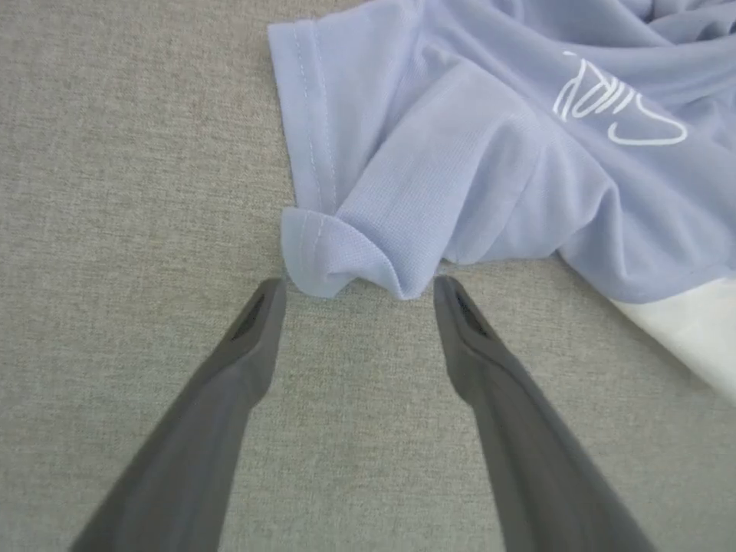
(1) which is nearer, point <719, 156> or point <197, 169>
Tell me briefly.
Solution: Point <197, 169>.
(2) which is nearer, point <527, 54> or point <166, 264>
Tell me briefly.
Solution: Point <166, 264>.
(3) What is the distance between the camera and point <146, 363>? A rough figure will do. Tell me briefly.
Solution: About 5 in.
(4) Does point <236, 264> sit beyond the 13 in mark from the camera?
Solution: No
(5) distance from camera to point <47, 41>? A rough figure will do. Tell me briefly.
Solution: Maybe 5 in.
